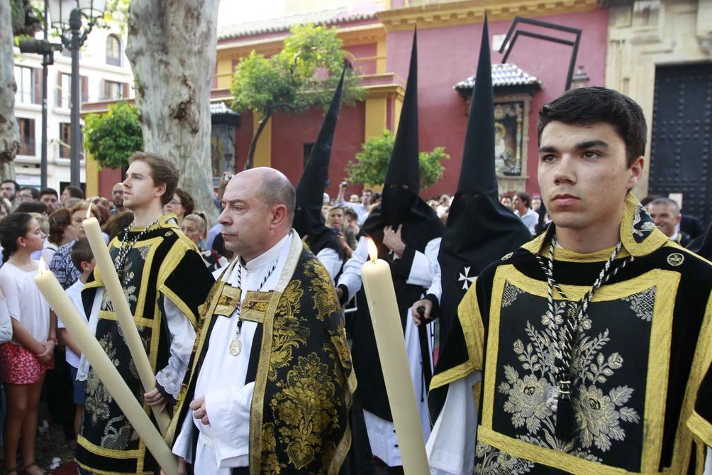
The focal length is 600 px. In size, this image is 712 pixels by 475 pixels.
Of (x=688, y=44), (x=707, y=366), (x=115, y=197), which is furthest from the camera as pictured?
(x=688, y=44)

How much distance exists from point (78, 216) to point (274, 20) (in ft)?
84.1

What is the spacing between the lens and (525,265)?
5.86ft

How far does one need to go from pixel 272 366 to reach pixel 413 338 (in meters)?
2.40

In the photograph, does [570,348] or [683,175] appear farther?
[683,175]

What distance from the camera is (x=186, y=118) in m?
7.38

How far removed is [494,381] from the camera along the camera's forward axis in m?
1.75

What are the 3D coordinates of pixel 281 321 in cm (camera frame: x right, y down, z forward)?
(-29, 33, 235)

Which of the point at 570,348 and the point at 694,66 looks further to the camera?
the point at 694,66

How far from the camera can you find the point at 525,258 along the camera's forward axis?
1798 mm

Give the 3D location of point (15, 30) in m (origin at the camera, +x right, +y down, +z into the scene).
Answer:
(-7.11, -4.33, 12.22)

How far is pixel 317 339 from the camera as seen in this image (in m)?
2.37

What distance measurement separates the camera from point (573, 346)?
5.21 ft

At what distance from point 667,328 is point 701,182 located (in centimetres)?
1878

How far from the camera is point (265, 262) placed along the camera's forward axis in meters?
2.50

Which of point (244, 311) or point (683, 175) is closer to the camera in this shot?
point (244, 311)

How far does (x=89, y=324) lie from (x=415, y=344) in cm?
234

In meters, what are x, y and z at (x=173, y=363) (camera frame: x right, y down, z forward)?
(-0.87, 0.60, 2.79)

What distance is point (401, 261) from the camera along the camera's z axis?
4.58 metres

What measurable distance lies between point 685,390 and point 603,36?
20.5 metres

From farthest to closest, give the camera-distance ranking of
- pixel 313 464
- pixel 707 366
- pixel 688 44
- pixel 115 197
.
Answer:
pixel 688 44
pixel 115 197
pixel 313 464
pixel 707 366

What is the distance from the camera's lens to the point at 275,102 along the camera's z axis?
71.5 feet

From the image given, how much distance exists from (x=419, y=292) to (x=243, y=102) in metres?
18.7
